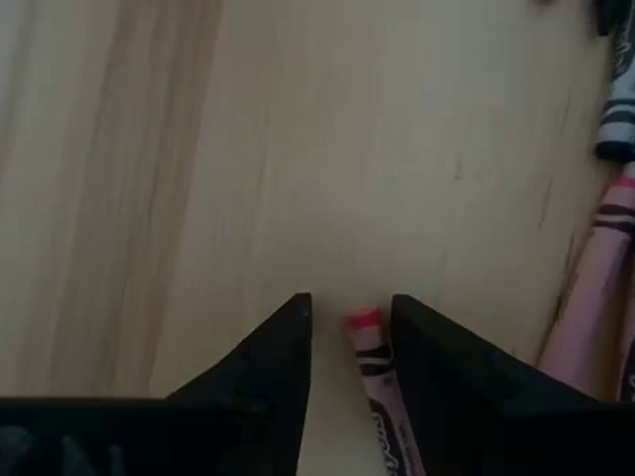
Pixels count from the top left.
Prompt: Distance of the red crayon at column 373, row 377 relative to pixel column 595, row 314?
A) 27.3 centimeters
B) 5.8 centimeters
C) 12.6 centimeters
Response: B) 5.8 centimeters

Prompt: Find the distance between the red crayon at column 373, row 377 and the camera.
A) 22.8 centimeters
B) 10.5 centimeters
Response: B) 10.5 centimeters

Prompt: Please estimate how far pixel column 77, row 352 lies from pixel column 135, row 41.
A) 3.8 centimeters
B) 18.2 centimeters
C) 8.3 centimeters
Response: C) 8.3 centimeters

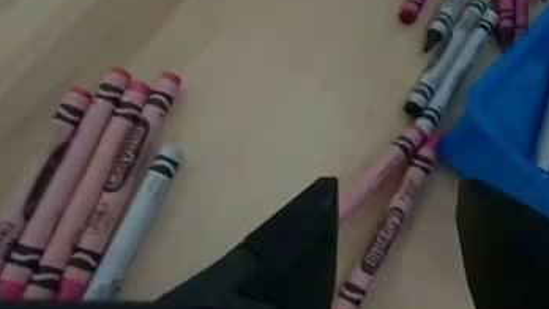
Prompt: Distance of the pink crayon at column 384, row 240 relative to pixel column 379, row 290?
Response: 2.0 centimeters

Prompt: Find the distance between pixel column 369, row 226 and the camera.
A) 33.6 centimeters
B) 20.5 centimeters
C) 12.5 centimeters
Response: B) 20.5 centimeters

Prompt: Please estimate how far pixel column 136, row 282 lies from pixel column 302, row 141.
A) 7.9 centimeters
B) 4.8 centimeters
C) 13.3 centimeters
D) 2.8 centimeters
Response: A) 7.9 centimeters

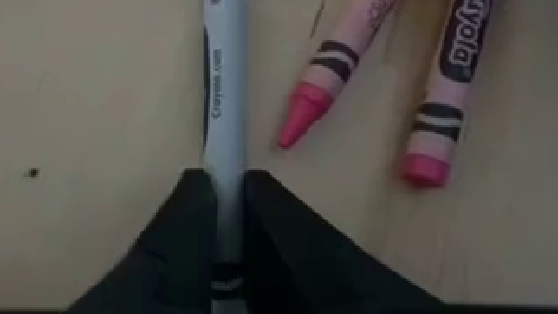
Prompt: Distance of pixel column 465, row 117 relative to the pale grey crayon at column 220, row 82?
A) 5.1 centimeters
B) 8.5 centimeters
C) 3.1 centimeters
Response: A) 5.1 centimeters

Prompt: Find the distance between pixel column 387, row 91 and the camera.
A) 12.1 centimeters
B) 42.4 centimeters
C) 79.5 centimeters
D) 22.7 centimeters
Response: A) 12.1 centimeters

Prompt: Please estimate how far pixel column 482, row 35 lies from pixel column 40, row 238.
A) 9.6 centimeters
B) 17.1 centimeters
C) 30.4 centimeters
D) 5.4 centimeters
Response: A) 9.6 centimeters

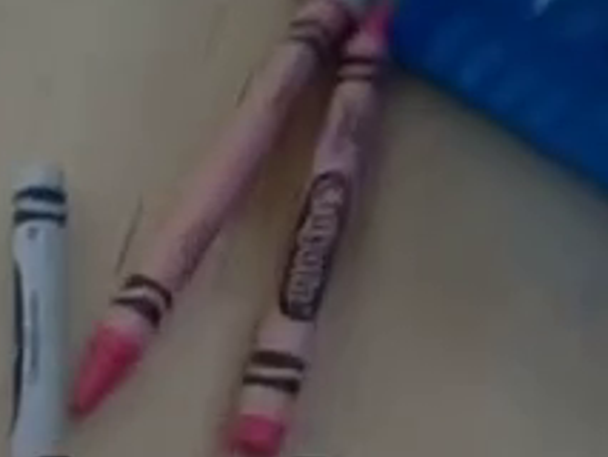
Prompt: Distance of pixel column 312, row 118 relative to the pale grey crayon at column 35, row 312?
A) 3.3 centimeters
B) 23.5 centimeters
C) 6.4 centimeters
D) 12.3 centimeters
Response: C) 6.4 centimeters

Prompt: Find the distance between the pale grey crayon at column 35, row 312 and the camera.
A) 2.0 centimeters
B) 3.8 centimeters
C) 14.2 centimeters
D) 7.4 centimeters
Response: C) 14.2 centimeters

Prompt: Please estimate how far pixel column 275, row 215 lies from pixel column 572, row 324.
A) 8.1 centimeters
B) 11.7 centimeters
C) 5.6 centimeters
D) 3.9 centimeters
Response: C) 5.6 centimeters

